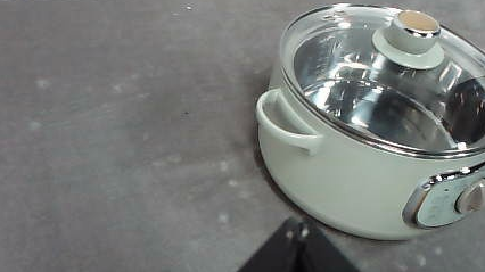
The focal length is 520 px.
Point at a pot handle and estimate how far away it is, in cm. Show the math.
Location: (307, 141)
Edges: (261, 97), (313, 154)
Apparent size = √((313 − 261)² + (154 − 97)²) = 77 px
True size ≈ 7.0 cm
Depth = focal length × true size ÷ apparent size = 520 × 7.0 ÷ 77 = 47.3 cm
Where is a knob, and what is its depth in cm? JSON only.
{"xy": [475, 197], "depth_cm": 46.6}
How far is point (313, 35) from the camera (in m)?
0.533
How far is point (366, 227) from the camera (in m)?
0.482
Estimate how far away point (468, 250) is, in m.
0.537
